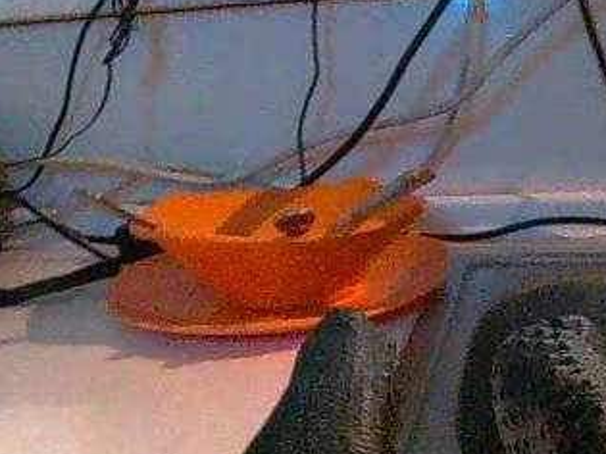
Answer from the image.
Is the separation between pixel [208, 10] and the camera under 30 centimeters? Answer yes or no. no
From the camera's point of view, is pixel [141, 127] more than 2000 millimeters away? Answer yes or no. no
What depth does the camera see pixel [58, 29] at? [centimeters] 69.5 centimeters
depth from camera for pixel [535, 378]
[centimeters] 8.6 centimeters
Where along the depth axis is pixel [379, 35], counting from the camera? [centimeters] 60.6 centimeters
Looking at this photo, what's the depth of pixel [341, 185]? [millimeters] 573 millimeters
